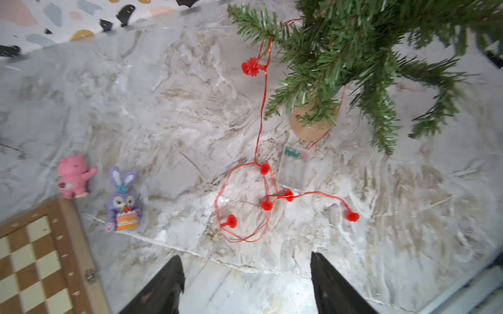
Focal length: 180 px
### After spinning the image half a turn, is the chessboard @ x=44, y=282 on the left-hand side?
no

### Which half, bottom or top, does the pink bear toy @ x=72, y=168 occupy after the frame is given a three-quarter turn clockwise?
bottom

